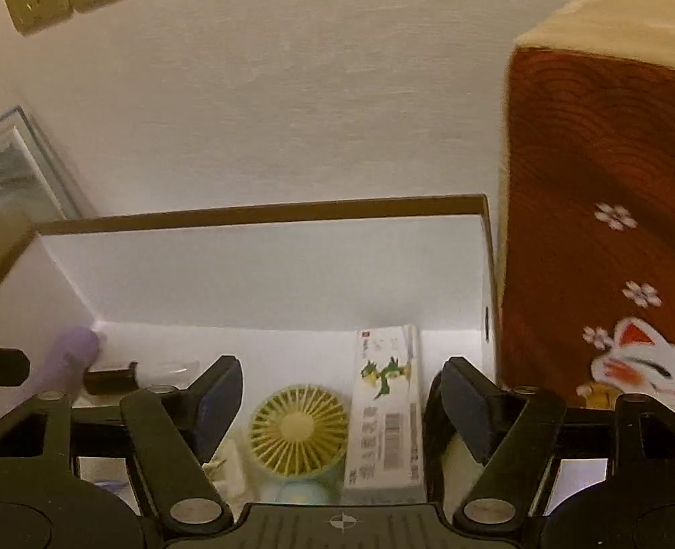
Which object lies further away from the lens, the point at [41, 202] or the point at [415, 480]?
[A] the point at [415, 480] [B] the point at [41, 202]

B

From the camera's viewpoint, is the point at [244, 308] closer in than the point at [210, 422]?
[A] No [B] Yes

A

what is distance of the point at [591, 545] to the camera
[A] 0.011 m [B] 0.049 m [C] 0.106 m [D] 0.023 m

B

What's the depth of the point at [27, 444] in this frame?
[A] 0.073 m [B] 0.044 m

A

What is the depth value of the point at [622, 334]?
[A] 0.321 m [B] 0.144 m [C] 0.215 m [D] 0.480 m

C

